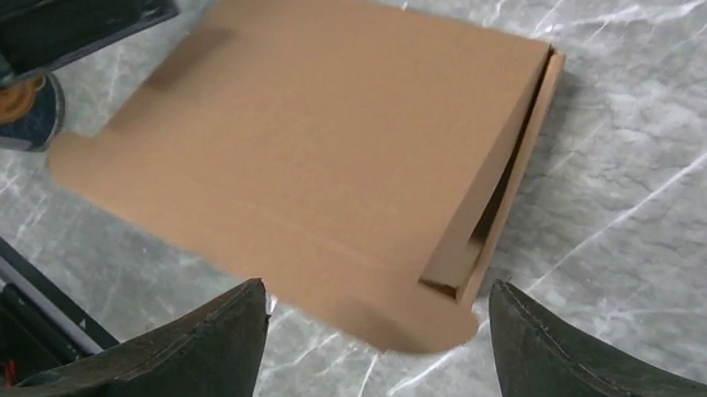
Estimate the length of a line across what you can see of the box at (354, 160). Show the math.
Real span ≈ 20.0 cm
Edges: (138, 90), (507, 210)
Apparent span = √((507 − 138)² + (210 − 90)²) = 388 px
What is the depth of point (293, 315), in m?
0.327
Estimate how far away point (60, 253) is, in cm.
42.4
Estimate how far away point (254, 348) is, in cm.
13.7
